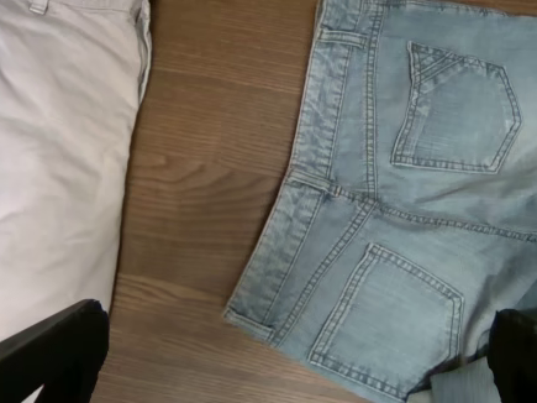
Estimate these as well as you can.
[request] Determine the axial distance between the fingertips and the denim @ x=495, y=124. A rough figure will do.
[reply] 32 centimetres
[request] Would you need to slide right to line up with the denim @ x=495, y=124? (Y/N)
[reply] Y
